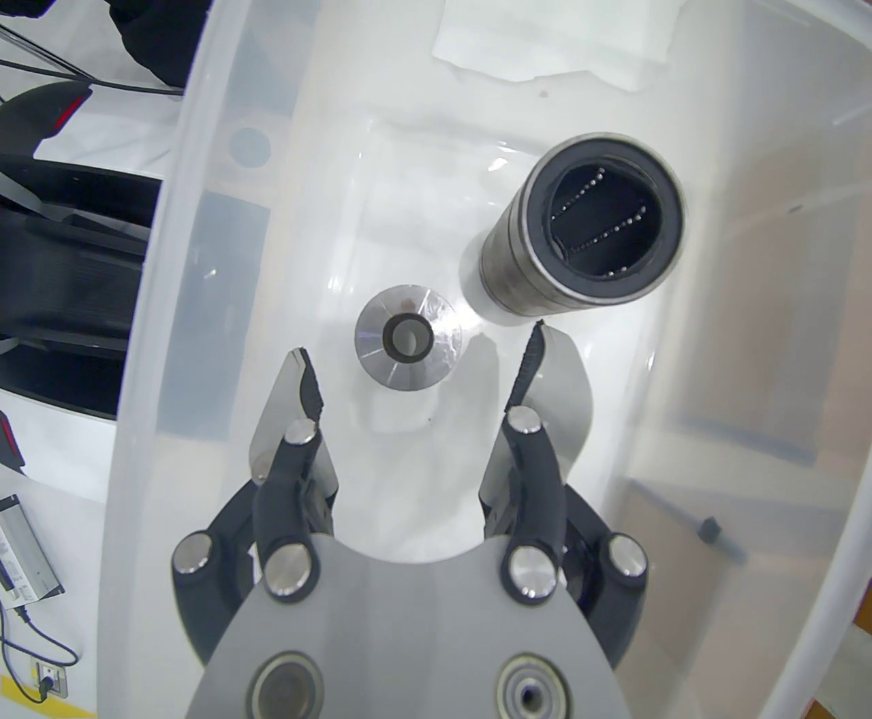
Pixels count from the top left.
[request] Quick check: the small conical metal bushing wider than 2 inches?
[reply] no
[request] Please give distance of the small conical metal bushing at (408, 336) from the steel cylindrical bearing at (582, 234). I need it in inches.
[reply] 3.1
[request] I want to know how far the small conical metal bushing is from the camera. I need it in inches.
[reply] 4.5
